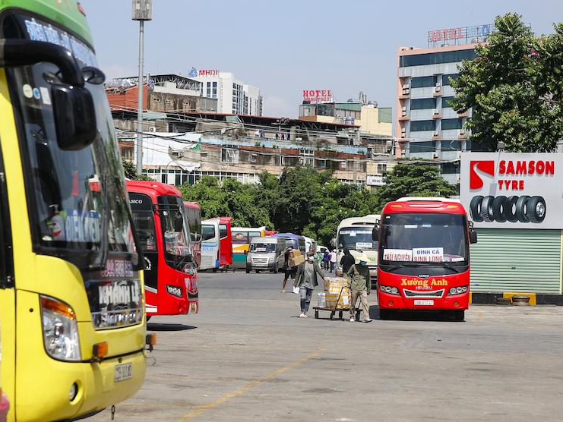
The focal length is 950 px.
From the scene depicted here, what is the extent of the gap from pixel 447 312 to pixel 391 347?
1081cm

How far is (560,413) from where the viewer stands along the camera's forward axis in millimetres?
10060

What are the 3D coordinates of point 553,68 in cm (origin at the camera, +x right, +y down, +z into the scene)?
(1183, -619, 4133)

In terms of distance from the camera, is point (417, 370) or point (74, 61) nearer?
point (74, 61)

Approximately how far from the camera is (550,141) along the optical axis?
41.5m

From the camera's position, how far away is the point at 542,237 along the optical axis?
104ft

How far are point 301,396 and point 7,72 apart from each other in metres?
5.89

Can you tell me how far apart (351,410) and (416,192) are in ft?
229

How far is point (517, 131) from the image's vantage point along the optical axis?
41422 mm

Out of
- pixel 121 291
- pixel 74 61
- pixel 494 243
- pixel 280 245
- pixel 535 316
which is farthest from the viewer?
pixel 280 245

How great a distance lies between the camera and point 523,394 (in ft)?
37.5

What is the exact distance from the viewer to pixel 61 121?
5684 mm

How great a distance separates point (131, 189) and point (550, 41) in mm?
26823

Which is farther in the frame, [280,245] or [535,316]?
[280,245]

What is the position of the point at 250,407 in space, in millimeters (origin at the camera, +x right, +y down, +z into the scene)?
(-332, 2096, 10187)

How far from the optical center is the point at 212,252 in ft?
192

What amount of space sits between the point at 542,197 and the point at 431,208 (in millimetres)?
8402

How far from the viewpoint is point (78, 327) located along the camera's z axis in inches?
254

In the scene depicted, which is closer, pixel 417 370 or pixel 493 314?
pixel 417 370

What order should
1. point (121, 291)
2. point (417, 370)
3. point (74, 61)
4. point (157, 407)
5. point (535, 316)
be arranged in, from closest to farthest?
point (74, 61)
point (121, 291)
point (157, 407)
point (417, 370)
point (535, 316)

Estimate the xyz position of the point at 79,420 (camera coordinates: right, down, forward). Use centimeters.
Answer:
(-200, 208, 944)

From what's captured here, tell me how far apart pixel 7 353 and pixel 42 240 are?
0.77 m

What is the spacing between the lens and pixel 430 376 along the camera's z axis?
13082mm
